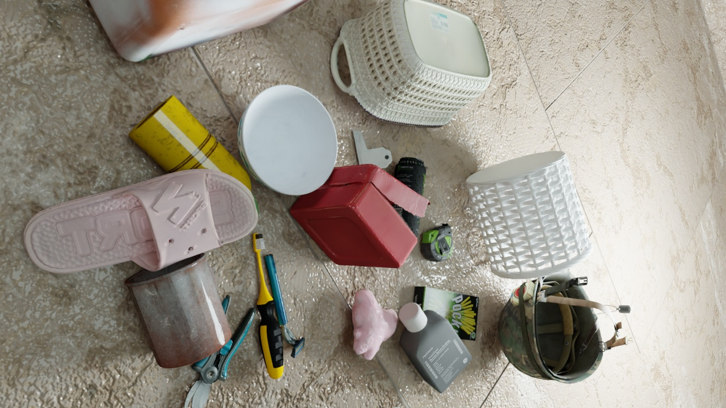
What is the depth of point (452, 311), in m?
0.92
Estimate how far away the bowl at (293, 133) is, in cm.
70.1
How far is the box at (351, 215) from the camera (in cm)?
72.8
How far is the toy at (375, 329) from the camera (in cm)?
79.5
